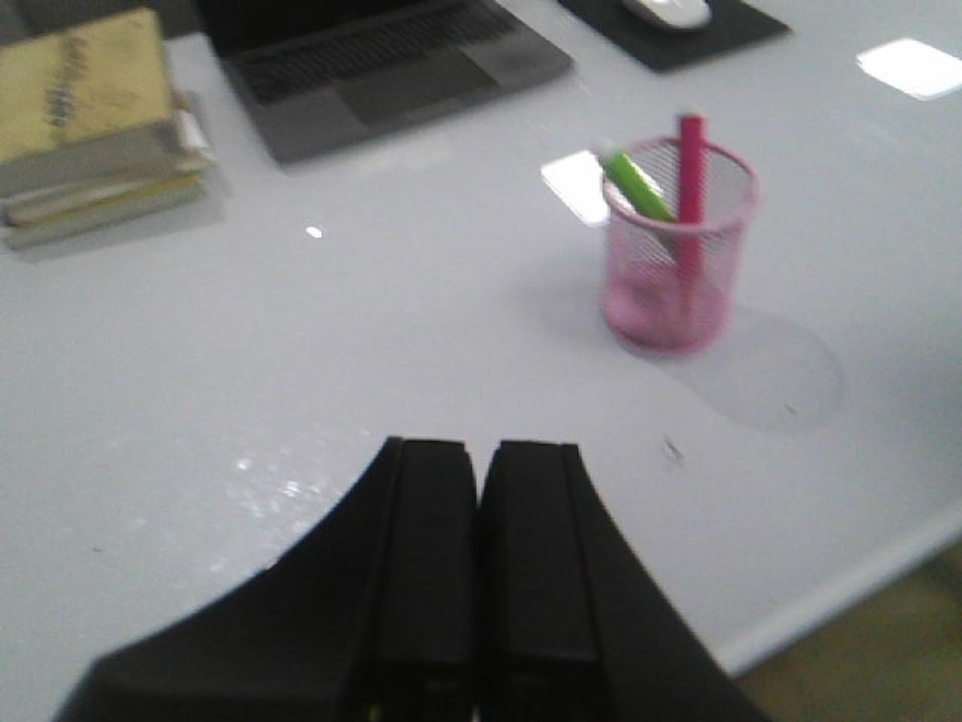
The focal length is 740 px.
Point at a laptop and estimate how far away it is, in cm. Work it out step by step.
Position in the image: (328, 74)
Edge pixels: (230, 81), (543, 81)
Apparent size = 543 − 230 = 313 px
Actual size ≈ 30.2 cm
Depth = focal length × actual size / apparent size = 740 × 30.2 / 313 = 71.4 cm
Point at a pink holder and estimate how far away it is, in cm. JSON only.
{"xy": [666, 307], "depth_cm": 43.1}
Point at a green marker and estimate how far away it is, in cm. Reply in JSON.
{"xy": [617, 164], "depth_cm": 40.5}
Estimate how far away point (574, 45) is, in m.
0.75
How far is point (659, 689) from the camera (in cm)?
6.6
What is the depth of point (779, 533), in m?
0.37
